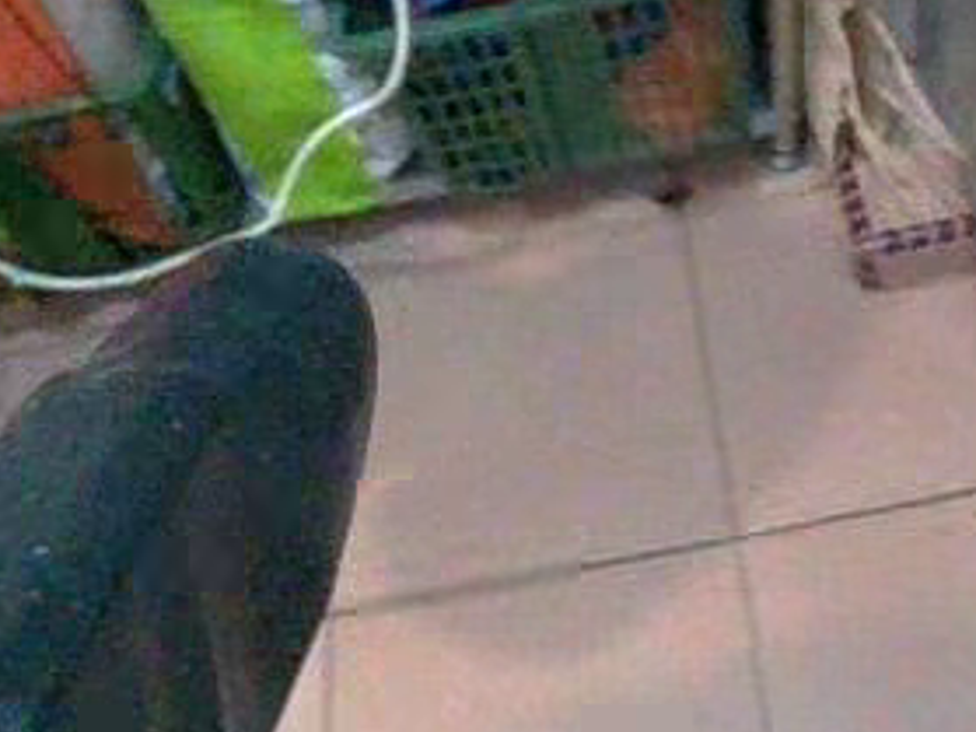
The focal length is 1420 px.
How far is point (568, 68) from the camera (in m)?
1.011
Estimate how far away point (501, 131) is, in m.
1.052
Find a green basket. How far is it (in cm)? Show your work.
Pixel: (571, 78)
Opposite edges: (421, 134), (746, 25)
Span in the image = √((746 − 421)² + (134 − 25)²) = 343 px
True span ≈ 25.3 cm
Depth = focal length × true span / span in the image = 1420 × 25.3 / 343 = 104.7 cm
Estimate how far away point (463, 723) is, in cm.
93.2
